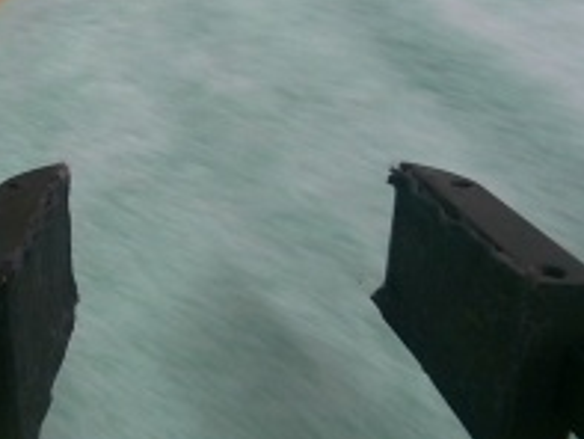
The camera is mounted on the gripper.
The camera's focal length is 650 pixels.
### Relative to the camera, is point (422, 280) nearer than point (271, 194)? Return a boolean.
True

### Relative to the camera, is point (54, 333) nearer than point (223, 295)? Return a boolean.
True

### Relative to the camera, is point (188, 111) nearer than point (315, 274)? Return a boolean.
False

### How far is it from point (188, 111) over to point (271, 194)?
Approx. 3.4cm

